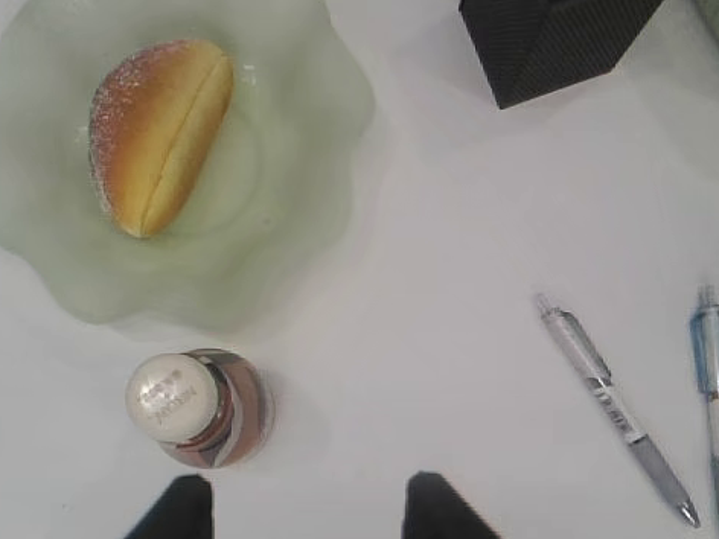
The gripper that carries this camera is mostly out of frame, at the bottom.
Measured sideways from the fingers, the position of the bottle @ (189, 405) is 41 mm to the left.
The approach depth from the fingertips to the bottle @ (189, 405) is about 139 mm.
